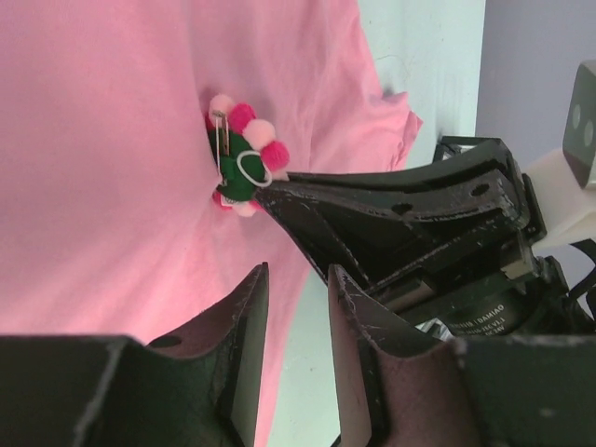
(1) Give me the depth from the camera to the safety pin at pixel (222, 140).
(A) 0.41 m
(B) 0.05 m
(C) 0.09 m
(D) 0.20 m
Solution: (D)
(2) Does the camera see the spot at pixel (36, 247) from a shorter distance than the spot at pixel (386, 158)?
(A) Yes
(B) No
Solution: (A)
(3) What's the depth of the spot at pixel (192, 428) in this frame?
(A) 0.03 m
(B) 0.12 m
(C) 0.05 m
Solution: (C)
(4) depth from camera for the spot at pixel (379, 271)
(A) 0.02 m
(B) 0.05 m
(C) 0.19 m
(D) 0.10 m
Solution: (C)
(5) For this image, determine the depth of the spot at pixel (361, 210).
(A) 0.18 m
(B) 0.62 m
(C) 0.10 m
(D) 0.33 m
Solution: (A)
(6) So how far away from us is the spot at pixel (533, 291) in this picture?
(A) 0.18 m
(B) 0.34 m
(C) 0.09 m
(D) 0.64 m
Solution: (A)
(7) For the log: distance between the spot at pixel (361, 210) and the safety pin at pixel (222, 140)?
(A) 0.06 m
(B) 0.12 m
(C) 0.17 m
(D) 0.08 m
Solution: (D)
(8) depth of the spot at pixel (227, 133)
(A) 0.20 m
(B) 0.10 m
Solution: (A)
